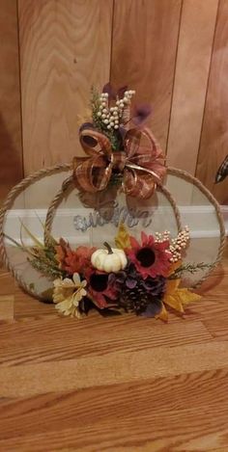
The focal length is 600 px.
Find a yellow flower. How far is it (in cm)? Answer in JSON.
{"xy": [69, 295], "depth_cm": 116.4}
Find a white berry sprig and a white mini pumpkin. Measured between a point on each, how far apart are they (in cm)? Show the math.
White berry sprig: at (113, 111), depth ≈ 109.5 cm
White mini pumpkin: at (109, 259), depth ≈ 113.3 cm
Offset in the image plane ≈ 27.5 cm
Depth offset = 113.3 − 109.5 = 3.8 cm
Total distance = √(offset in the image plane² + depth offset²) = √(27.5² + 3.8²) = 27.8 cm
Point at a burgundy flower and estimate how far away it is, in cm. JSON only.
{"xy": [150, 256], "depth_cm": 116.3}
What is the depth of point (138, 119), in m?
1.133
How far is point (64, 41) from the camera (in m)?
1.257
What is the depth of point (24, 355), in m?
1.077
